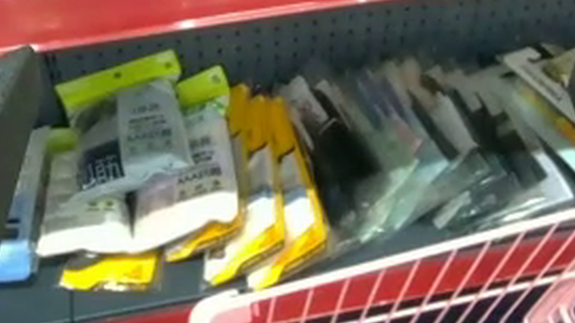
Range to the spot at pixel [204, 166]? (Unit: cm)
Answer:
I'd estimate 76.8 cm.
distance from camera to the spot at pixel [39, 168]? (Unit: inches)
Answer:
Close to 31.4 in.
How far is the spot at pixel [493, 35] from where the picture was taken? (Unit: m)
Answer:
Approximately 0.980 m.
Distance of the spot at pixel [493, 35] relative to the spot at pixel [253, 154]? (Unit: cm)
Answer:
~39.4 cm
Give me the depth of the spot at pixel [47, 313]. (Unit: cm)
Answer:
Around 74.0 cm.
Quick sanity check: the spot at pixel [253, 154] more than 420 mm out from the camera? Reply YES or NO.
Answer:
YES.
